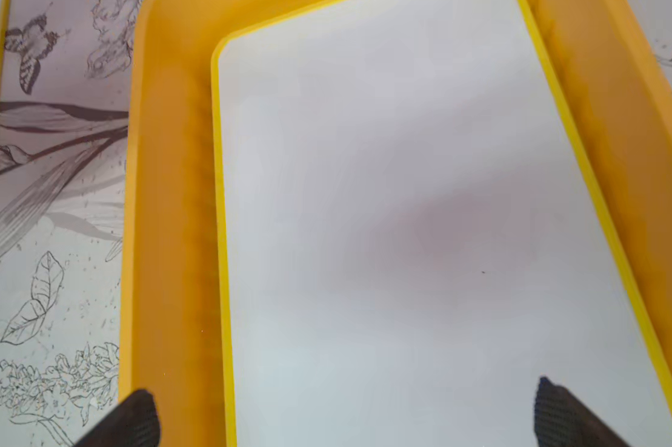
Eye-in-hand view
The Euclidean distance from the gripper fingertips to the whiteboard @ column 426, row 280 is 14.0 cm.
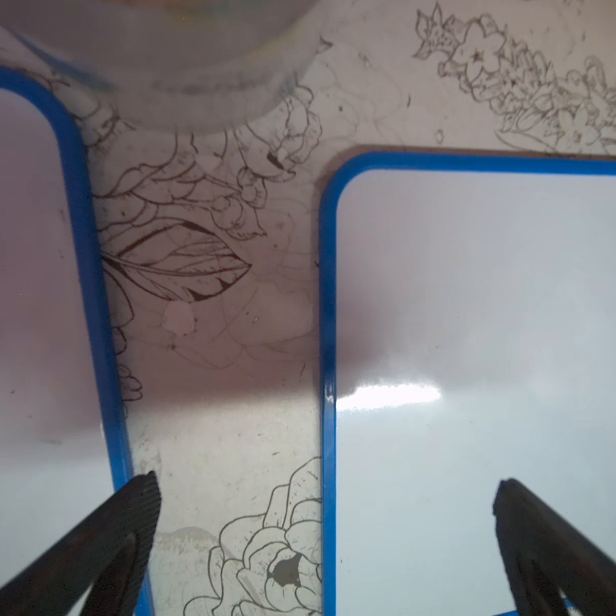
The Euclidean distance from the gripper fingertips to the blue-edged whiteboard @ column 578, row 326 is 14.0 cm.
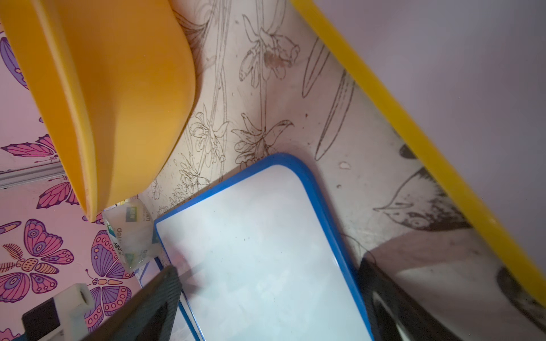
The Euclidean distance from the gripper fingertips to the blue-framed whiteboard @ column 253, row 243 is 5.8 cm.
